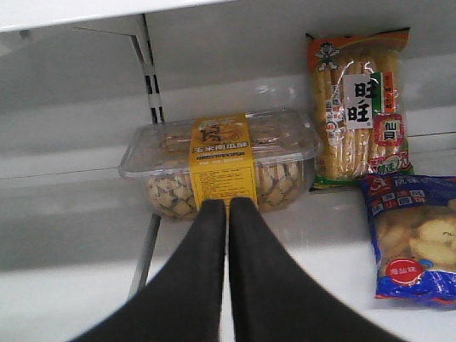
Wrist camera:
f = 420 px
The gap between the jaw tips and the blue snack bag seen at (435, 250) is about 33.9 cm.
